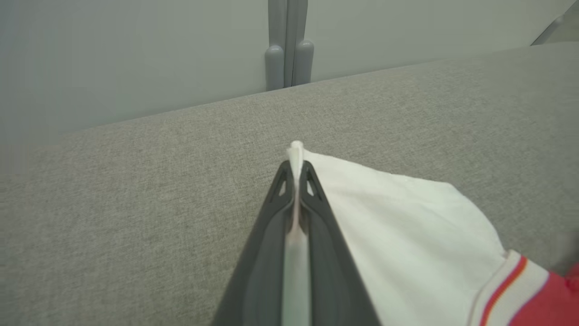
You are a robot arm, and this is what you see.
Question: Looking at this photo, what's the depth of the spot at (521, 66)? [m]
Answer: 0.263

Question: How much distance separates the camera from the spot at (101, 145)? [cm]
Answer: 17.0

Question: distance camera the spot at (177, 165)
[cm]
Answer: 15.8

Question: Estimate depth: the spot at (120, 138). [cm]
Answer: 17.5

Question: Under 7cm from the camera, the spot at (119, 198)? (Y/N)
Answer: N

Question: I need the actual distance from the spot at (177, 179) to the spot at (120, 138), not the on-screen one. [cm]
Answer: 7.1

